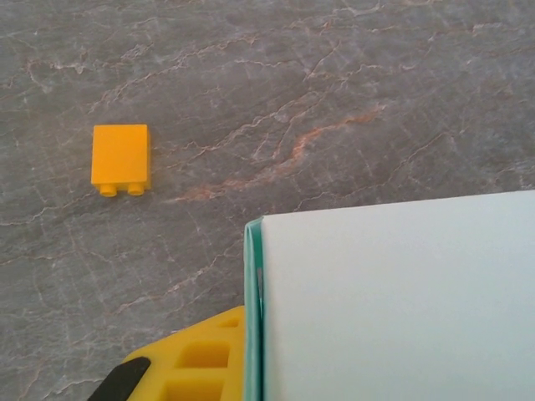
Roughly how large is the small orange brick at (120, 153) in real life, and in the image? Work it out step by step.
Actual size ≈ 4.1 cm
Opposite edges: (120, 124), (120, 190)
Apparent size = 190 − 124 = 66 px
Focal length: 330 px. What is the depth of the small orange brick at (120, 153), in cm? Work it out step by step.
Distance = focal length × actual size / apparent size = 330 × 4.1 / 66 = 20.5 cm
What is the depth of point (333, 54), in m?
0.265
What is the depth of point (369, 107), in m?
0.256
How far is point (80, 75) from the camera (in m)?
0.225
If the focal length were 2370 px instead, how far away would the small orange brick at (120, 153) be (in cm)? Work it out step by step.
Distance = focal length × actual size / apparent size = 2370 × 4.1 / 66 = 147.2 cm
